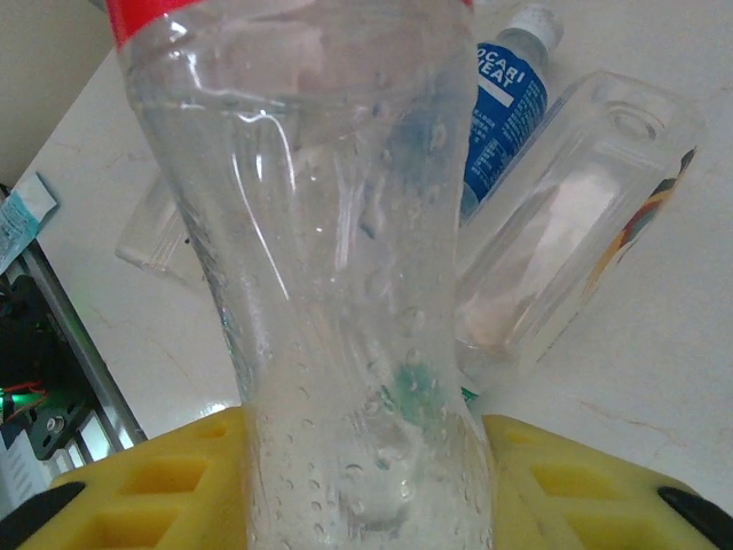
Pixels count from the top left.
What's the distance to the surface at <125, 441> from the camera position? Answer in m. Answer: 0.341 m
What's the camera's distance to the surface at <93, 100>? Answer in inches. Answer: 20.5 in
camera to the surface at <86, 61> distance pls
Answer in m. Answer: 0.584 m
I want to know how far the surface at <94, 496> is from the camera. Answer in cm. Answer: 5.7 cm
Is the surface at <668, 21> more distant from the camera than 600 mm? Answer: No
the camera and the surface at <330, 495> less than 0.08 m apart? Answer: Yes
